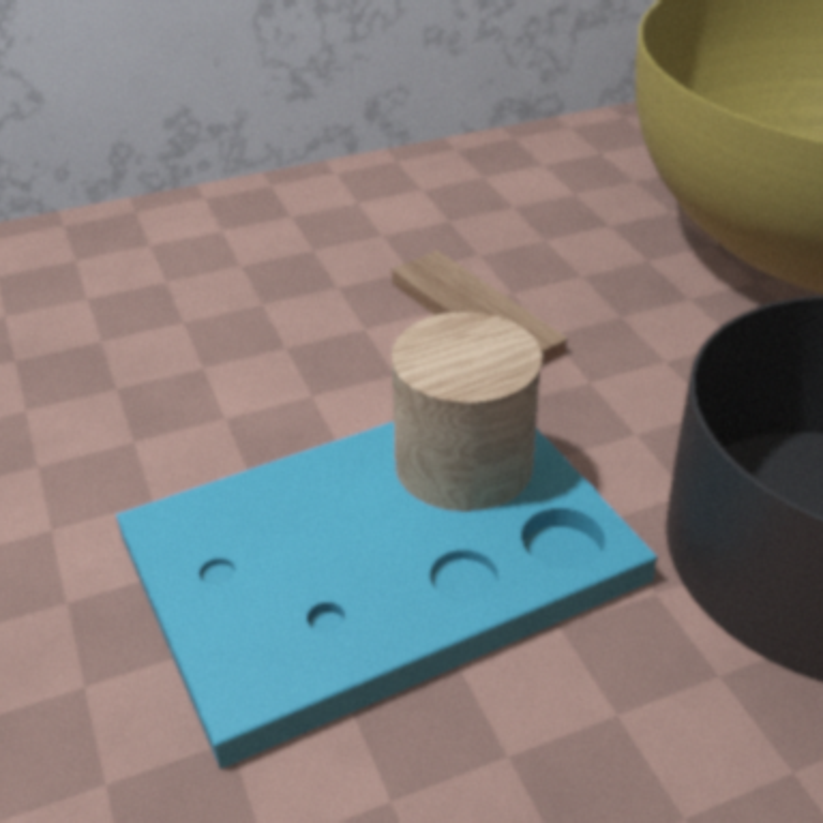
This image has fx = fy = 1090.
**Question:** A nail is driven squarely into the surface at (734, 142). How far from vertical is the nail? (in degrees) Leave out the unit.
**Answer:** 88

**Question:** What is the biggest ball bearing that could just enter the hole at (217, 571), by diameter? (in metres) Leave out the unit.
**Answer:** 0.01

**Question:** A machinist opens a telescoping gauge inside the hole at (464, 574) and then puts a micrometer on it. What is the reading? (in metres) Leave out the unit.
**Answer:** 0.02

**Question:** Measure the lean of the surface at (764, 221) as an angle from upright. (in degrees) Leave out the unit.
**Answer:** 20

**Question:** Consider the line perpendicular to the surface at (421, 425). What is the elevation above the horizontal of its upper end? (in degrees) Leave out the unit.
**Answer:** 0

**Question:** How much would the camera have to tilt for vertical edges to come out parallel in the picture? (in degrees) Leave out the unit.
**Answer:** 39

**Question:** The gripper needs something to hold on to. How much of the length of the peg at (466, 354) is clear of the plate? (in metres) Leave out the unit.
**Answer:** 0.04

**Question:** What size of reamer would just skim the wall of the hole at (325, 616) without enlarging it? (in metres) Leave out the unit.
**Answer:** 0.01

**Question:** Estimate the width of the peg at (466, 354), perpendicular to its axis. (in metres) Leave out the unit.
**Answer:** 0.04

